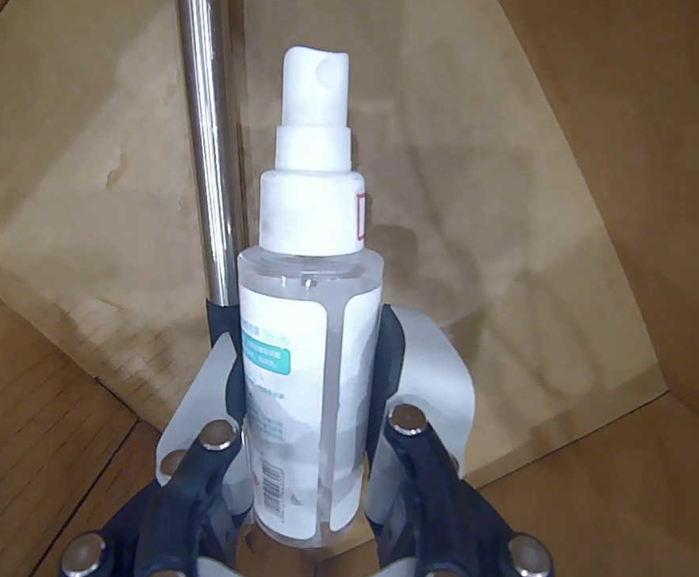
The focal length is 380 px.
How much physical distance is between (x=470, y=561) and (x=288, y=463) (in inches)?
2.16

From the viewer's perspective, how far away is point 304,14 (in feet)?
0.43

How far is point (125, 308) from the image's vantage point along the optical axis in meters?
0.16

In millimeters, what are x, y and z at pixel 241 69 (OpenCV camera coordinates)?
(-38, -75, 135)

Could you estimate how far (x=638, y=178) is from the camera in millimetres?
121

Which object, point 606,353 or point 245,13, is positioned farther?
point 606,353

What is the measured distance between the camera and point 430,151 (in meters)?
0.15

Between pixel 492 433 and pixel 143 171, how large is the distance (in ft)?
0.67

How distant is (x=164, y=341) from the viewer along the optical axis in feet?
0.55

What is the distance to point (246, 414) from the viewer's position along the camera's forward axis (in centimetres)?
10.6

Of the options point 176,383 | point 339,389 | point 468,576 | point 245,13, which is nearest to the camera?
point 468,576

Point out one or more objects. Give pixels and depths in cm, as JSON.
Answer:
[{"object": "spray bottle", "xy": [308, 272], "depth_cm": 8.8}, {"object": "shiny metal tube", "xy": [213, 136], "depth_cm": 13.1}]

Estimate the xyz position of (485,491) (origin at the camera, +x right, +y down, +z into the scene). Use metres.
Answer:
(0.075, 0.114, 0.208)

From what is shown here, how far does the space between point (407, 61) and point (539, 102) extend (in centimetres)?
4.9

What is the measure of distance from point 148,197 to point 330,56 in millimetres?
93

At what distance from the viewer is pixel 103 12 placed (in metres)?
0.13

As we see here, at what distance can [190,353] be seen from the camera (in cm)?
17.2

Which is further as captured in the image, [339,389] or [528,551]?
[339,389]
